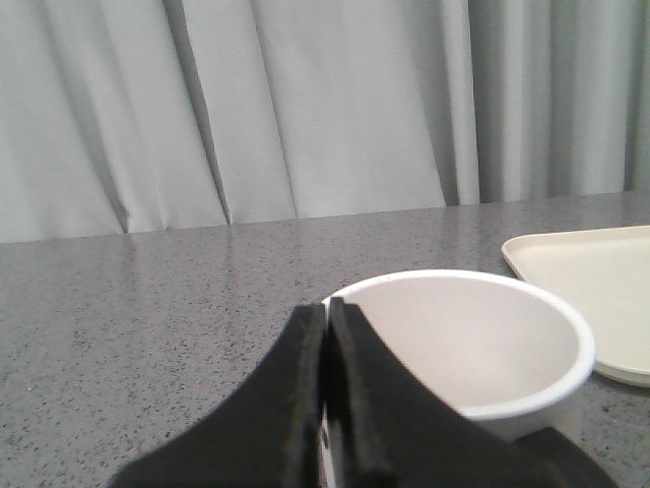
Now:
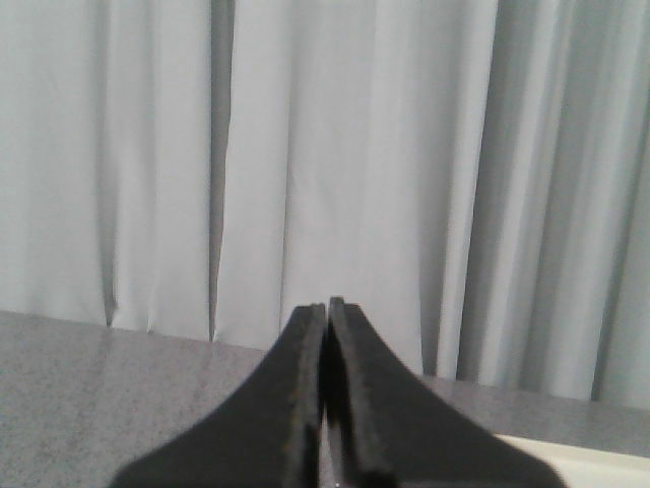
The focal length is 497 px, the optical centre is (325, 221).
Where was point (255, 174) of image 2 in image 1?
[223, 37]
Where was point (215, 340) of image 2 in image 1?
[232, 221]
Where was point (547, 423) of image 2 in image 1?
[581, 218]
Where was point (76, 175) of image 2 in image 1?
[41, 88]
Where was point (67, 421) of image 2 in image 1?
[101, 315]
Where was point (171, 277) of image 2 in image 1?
[170, 171]
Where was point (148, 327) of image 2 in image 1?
[164, 225]
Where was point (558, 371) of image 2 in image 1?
[585, 170]
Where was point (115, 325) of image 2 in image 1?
[131, 230]
